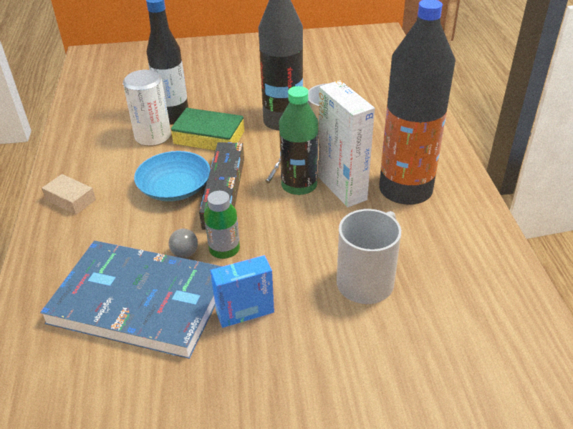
The z-distance from the camera to the bottle at (221, 226) is 34.6 in.
The camera is separated from the box at (224, 174) by 39.9 in.
From the viewpoint of this photo, the spot at (222, 249) is 35.8 in away.
The distance from the camera to the spot at (258, 280) comes out to 31.2 in.
As for the sponge at (206, 129) and the spot at (361, 287), the farther away is the sponge at (206, 129).
The bowl at (172, 175) sits 42.0 in from the camera.
From the lens, the spot at (157, 108) is about 43.1 in away.
The spot at (157, 108) and the sponge at (206, 129) sit about 3.6 in from each other.
